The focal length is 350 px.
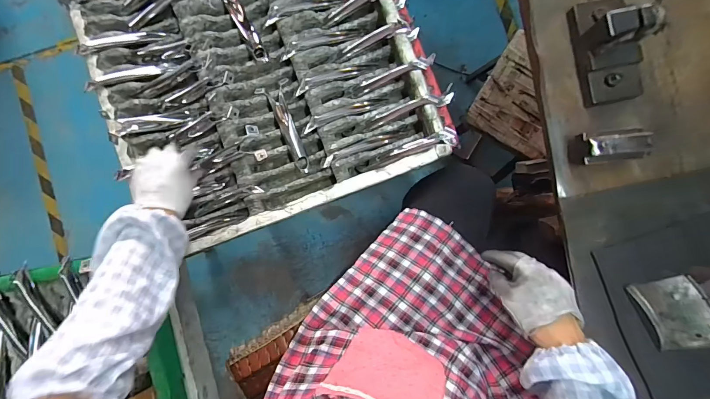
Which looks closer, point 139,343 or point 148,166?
point 139,343

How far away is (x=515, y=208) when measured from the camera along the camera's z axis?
775 millimetres

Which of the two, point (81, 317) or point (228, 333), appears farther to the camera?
point (228, 333)

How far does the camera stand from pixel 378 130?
2.055 feet

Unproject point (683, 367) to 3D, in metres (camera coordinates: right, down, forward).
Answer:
(0.393, 0.202, 0.431)

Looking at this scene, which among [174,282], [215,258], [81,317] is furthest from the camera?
[215,258]

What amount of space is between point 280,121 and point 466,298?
16.86 inches

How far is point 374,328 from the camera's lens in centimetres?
48.0

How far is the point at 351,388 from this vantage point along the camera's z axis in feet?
1.32

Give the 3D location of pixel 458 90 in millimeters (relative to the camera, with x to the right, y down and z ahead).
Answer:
(356, -382, 1219)

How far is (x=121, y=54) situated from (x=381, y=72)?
478 mm

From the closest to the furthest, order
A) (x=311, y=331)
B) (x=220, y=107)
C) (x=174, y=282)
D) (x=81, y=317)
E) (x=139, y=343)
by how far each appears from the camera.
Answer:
(x=81, y=317) < (x=139, y=343) < (x=174, y=282) < (x=311, y=331) < (x=220, y=107)

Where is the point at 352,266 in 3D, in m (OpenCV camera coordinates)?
(-0.004, 0.104, 0.537)

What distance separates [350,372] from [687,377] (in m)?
0.41

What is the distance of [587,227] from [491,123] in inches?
17.69

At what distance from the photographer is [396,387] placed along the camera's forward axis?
0.40 meters

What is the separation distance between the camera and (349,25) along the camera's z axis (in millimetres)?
633

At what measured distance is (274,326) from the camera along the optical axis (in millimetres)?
609

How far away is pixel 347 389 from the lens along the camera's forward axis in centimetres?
39.9

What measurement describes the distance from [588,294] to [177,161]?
0.59 m

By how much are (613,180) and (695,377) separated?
25.1 cm

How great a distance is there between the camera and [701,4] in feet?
1.54
